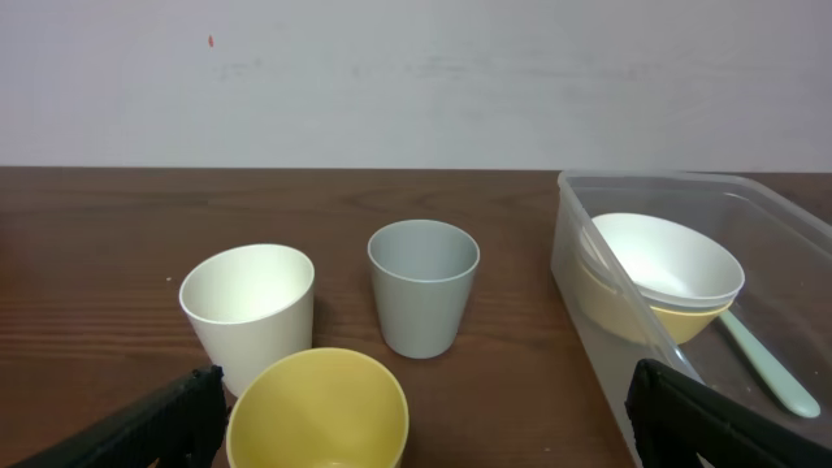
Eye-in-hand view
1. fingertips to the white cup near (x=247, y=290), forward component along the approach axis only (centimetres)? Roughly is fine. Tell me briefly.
Roughly 17cm.
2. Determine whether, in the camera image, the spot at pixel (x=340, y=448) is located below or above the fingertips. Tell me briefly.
In the camera image, the spot at pixel (x=340, y=448) is below the fingertips.
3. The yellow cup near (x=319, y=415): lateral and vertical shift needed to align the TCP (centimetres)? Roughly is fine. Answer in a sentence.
That's 5cm to the left and 12cm down.
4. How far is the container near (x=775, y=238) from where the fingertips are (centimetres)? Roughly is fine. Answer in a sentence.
The fingertips are 37cm from the container near (x=775, y=238).
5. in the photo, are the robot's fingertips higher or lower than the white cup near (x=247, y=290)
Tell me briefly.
In the photo, the robot's fingertips appear lower than the white cup near (x=247, y=290).
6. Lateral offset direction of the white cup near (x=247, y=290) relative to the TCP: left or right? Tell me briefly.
Left for the white cup near (x=247, y=290).
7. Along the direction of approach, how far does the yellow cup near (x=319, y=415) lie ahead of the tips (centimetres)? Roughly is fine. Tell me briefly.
About 9cm along the axis.
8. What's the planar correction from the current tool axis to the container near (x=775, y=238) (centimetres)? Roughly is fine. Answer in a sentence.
Go 28cm to the right and 8cm down.
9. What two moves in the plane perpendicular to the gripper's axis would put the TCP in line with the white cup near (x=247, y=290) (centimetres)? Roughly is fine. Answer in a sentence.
Move 12cm to the left and 9cm down.
